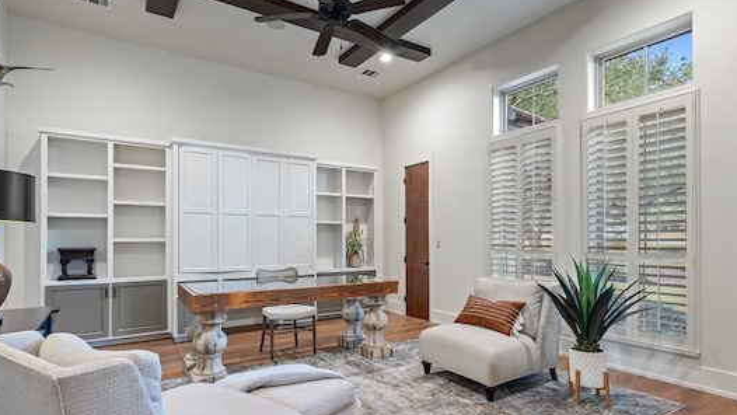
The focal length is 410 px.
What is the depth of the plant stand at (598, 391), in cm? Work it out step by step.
Edge pixels: (568, 388), (610, 388)
Physical size: about 29.6 cm
Size in the image = 610 - 568 = 42 px
Distance = focal length * physical size / size in the image = 410 * 29.6 / 42 = 289.0 cm
